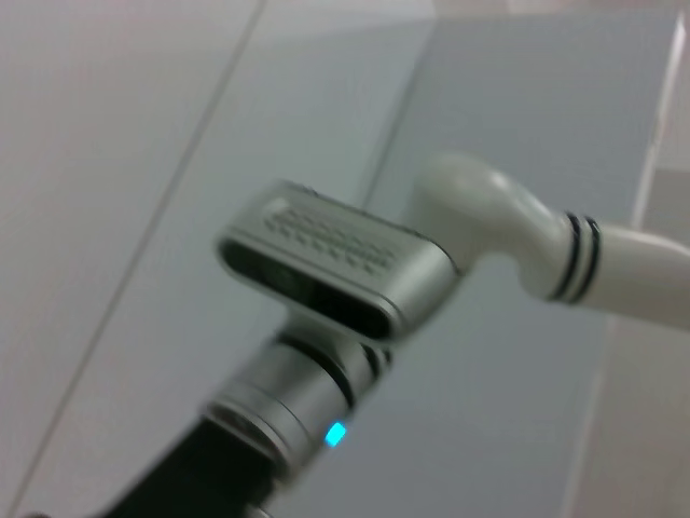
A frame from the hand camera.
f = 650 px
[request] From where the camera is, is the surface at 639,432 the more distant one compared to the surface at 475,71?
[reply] yes
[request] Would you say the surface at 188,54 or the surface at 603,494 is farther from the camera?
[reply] the surface at 603,494
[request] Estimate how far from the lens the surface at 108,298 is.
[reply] about 0.629 metres
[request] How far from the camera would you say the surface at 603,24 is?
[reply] about 0.966 metres
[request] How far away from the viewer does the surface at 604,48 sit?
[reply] about 0.950 metres
